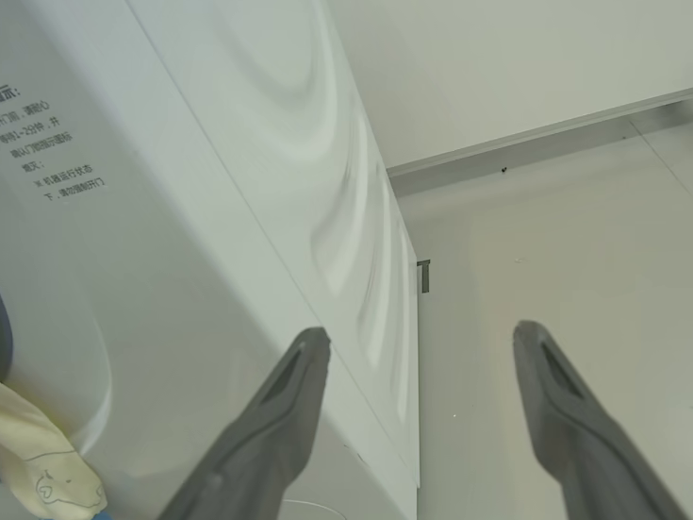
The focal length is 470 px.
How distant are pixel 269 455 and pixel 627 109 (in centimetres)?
84.3

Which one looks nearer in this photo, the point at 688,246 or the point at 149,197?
the point at 149,197

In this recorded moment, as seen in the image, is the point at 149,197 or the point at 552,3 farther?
the point at 552,3

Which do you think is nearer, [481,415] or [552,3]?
[481,415]

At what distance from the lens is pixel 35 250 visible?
10.29 inches

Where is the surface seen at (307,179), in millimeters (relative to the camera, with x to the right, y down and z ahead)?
(-28, -59, 353)

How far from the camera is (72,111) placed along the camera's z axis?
18.9 cm

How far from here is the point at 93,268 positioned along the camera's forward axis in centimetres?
23.6

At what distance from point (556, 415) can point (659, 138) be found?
866mm

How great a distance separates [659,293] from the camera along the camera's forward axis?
52.1cm

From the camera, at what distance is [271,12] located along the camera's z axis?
0.353m

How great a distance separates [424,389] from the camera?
1.815 feet

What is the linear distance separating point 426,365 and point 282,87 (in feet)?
1.237

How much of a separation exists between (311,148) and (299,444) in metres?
0.315

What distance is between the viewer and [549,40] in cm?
66.1

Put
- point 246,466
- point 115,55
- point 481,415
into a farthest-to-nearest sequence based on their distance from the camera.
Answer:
point 481,415 > point 115,55 > point 246,466

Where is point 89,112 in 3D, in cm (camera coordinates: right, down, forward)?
(-9.5, -5.5, 18.8)

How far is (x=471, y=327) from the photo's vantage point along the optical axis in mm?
598

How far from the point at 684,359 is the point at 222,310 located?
481mm

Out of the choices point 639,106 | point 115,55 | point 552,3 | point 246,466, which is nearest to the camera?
point 246,466

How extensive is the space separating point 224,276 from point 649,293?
52.5 cm

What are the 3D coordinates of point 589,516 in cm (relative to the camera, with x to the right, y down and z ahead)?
(3.4, 3.6, 5.9)

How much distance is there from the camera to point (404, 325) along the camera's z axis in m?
0.549
